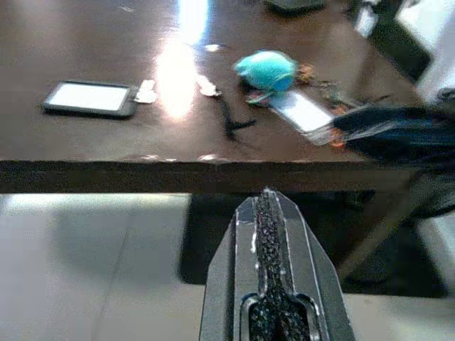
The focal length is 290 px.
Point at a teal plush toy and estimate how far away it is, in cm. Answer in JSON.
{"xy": [269, 70], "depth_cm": 37.9}
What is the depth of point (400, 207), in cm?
42.7
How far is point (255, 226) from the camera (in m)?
0.084
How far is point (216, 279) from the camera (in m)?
0.073
